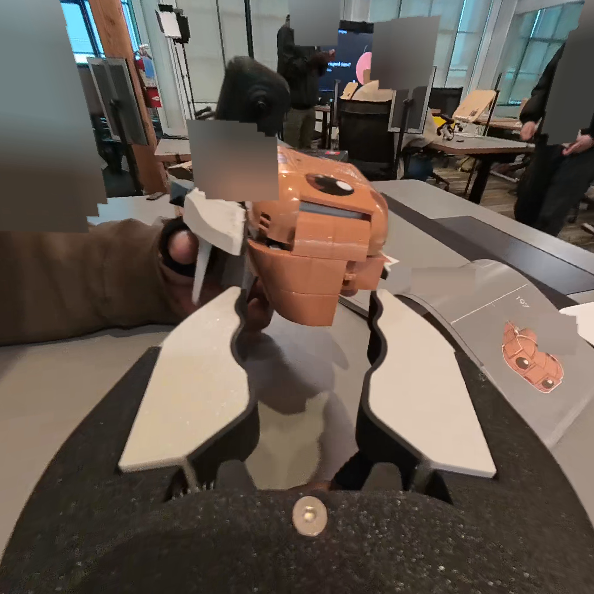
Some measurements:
Work out how far the spot at pixel 152,186 is from the spot at pixel 10,272. Answer in inches. Answer in JSON. Answer: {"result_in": 104}
Checking: how far is the spot at pixel 363,23 from my camera right now, in inches? Answer in JSON. Answer: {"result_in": 197}
What is the distance between the camera and the spot at pixel 280,402, in inches? Answer in JSON. Answer: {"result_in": 8}
camera to the spot at pixel 286,100 distance pls
Answer in inches. Answer in JSON. Answer: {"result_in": 9}
What's the distance to the spot at pixel 120,500 from the camera position, in inches? Answer in JSON. Answer: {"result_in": 2}
How distant is the spot at pixel 363,23 from the spot at pixel 509,180, in inches? Answer in JSON. Answer: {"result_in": 137}
